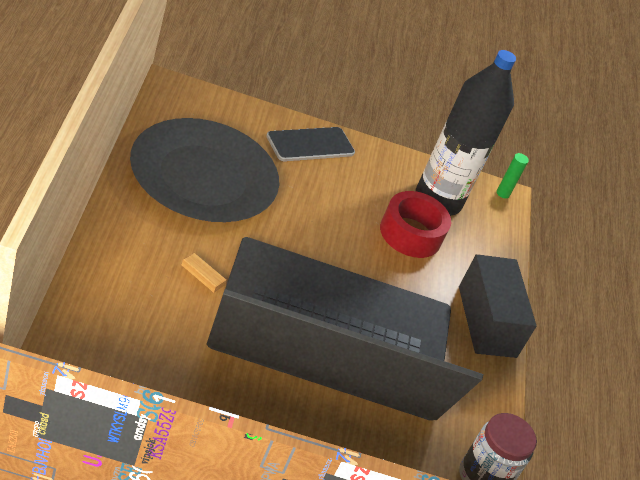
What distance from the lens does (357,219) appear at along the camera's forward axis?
1.97 m

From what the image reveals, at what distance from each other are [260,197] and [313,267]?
0.16m

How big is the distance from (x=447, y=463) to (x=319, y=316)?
289mm

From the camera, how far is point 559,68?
401.1 centimetres

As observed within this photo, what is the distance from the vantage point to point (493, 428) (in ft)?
5.22

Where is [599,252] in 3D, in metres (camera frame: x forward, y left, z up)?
(3.376, -0.791, -0.035)

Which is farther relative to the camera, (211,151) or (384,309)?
(211,151)

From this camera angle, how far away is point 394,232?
1.93 metres

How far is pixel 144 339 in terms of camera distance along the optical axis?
5.476 feet

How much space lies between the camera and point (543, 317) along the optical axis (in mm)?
3119

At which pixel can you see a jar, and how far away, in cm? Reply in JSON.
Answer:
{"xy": [499, 449], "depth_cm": 157.2}

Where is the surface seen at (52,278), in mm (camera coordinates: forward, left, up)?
(1697, 380, -55)

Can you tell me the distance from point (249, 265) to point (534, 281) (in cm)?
155.9

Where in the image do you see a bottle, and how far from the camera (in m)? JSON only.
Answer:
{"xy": [469, 134], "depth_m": 1.921}

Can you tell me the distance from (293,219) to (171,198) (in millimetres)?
202

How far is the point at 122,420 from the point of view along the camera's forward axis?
1.36 m

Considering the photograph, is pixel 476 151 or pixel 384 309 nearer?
pixel 384 309

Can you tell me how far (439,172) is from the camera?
6.531 feet

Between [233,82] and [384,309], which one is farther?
[233,82]
